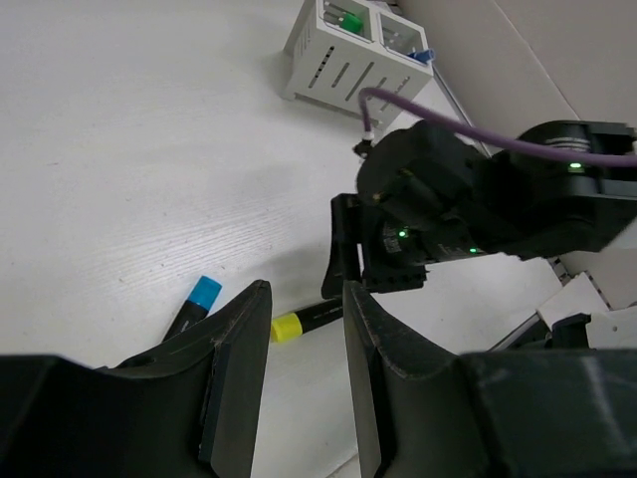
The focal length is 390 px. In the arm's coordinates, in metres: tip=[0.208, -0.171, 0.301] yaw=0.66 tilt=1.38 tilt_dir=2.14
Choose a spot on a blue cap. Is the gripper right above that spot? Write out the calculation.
Blue cap: at (204, 294)
Going straight down, the gripper lands at: (193, 383)
Offset right in the picture ≈ -0.003 m
Offset up in the picture ≈ 0.088 m
Picture right, in the arm's axes = (cos(yaw), sin(yaw)) = (cos(0.66), sin(0.66)) = (0.790, 0.613)
Picture up, in the arm's axes = (-sin(yaw), cos(yaw)) = (-0.613, 0.790)
Move = offset right * picture right + offset up * picture up = -0.003 * (0.790, 0.613) + 0.088 * (-0.613, 0.790) = (-0.056, 0.068) m
New position = tip + move = (0.208, -0.171) + (-0.056, 0.068) = (0.152, -0.103) m
Distance to move = sqrt((-0.056)^2 + 0.068^2) = 0.088 m
Lined up (within 0.02 m)? 0.088 >= 0.02, so no
